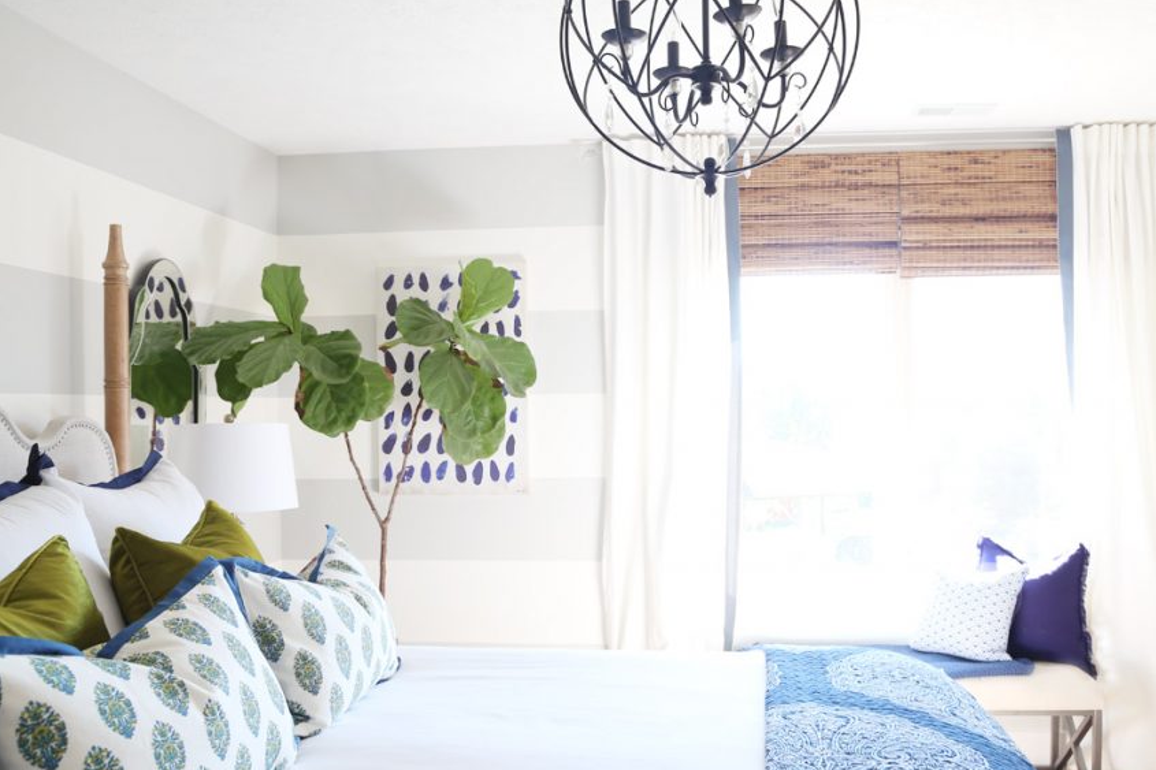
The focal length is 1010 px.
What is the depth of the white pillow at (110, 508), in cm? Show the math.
Edges: (41, 471), (205, 503)
Actual size ≈ 39.2 cm
Size in the image = √((205 − 41)² + (503 − 471)²) = 167 px
Depth = focal length × actual size / size in the image = 1010 × 39.2 / 167 = 237.1 cm
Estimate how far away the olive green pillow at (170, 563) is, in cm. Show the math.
Edges: (111, 586), (243, 524)
Actual size ≈ 28.8 cm
Size in the image = √((243 − 111)² + (586 − 524)²) = 146 px
Depth = focal length × actual size / size in the image = 1010 × 28.8 / 146 = 199.2 cm
